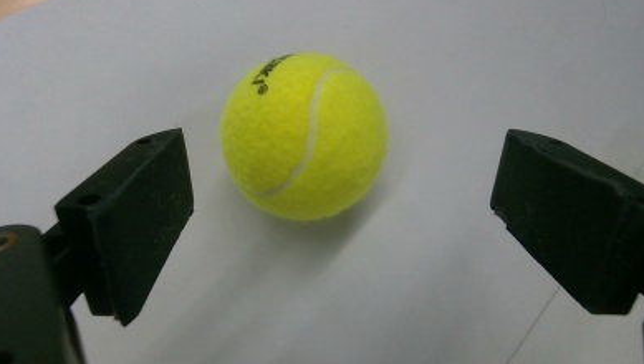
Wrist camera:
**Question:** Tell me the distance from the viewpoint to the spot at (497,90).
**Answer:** 8.3 inches

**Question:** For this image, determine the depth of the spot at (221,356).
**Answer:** 5.5 inches

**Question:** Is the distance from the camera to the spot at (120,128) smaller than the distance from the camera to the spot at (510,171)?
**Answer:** no

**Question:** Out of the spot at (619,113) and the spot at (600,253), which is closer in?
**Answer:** the spot at (600,253)

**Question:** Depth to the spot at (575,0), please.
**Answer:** 9.9 inches

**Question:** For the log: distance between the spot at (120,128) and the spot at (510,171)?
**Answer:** 6.7 inches

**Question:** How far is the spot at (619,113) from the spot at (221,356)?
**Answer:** 10.0 inches

